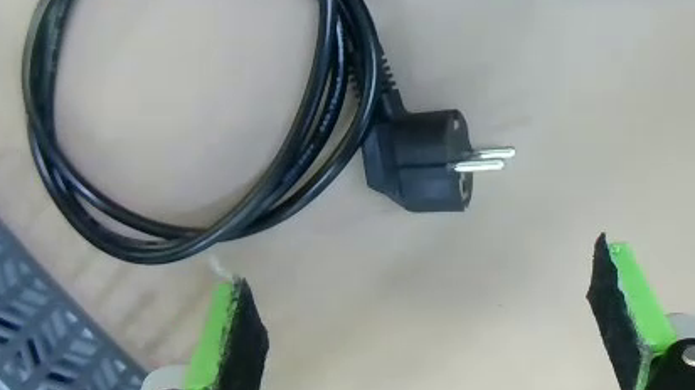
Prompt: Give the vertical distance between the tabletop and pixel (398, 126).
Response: ~22 mm

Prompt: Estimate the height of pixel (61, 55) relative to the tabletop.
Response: ~0 mm

